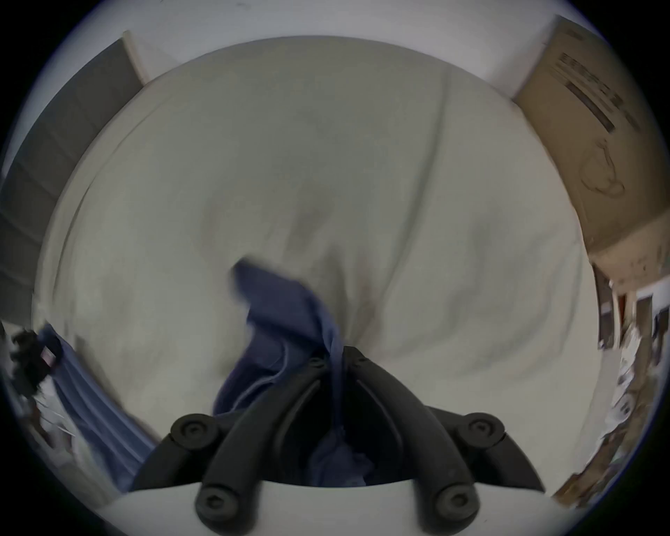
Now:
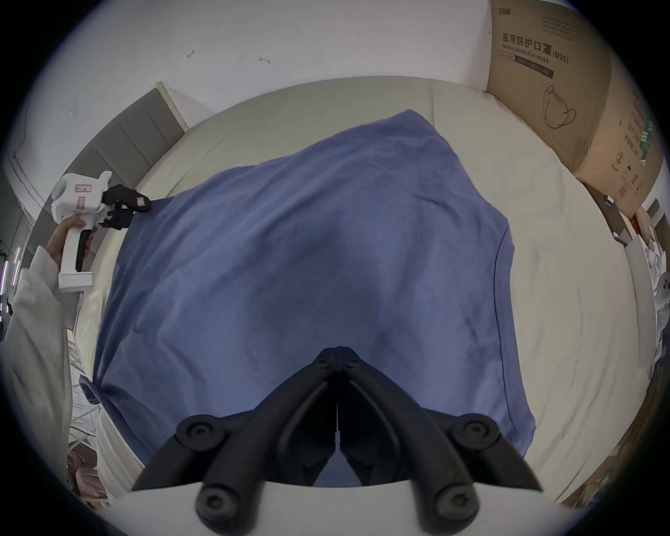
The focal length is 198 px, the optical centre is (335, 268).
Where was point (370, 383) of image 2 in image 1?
on the gripper
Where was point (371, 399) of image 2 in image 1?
on the gripper
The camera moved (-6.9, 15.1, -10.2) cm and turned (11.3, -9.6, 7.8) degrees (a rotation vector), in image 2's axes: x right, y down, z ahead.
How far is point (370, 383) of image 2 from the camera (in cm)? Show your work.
Match in image 1: it moves with the camera, so can't triangulate
Depth: about 7.1 cm
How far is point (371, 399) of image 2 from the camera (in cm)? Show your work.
Match in image 1: it moves with the camera, so can't triangulate
Depth: about 6.5 cm
